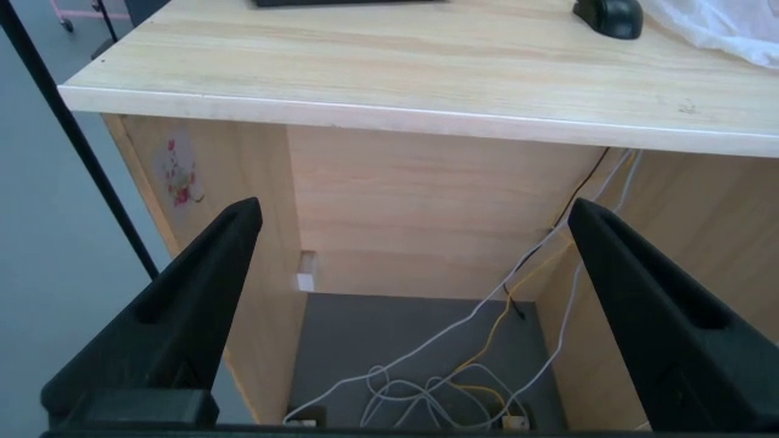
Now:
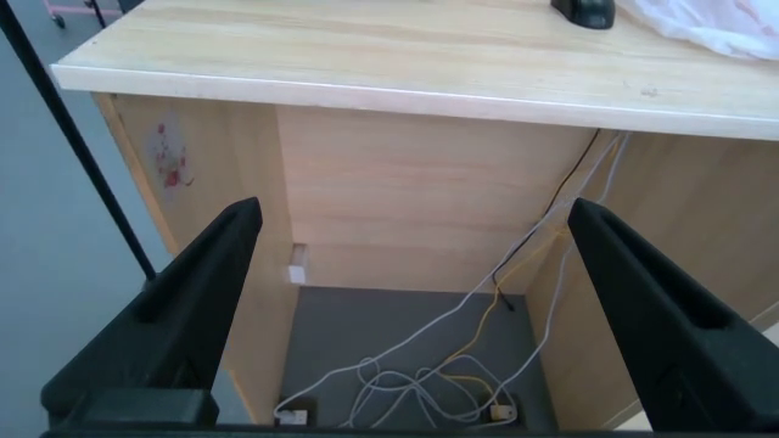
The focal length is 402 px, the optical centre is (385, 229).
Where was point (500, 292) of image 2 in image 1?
[512, 300]
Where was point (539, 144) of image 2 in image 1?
[554, 151]
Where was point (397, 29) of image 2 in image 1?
[415, 42]
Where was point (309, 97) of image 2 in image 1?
[327, 118]
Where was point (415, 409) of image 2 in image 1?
[426, 420]
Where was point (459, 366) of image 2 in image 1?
[470, 376]
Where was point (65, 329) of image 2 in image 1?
[73, 336]
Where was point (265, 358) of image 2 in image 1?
[275, 369]
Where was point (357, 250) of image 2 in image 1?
[366, 257]
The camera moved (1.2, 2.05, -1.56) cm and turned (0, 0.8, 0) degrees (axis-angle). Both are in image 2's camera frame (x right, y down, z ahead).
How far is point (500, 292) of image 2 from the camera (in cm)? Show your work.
Match in image 1: (512, 300)
Lens distortion: small
Without the rotation = (512, 300) rotated by (0, -0.8, 0) degrees = (506, 300)
Parallax in y = 300 − 292 = 8 px, too small to triangulate
Depth by eye ≈ 130.0 cm
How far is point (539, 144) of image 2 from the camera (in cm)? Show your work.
Match in image 1: (554, 151)
Lens distortion: small
Without the rotation = (554, 151) rotated by (0, -0.8, 0) degrees = (547, 151)
Parallax in x = 547 − 539 = 8 px, too small to triangulate
Depth by eye ≈ 90.4 cm
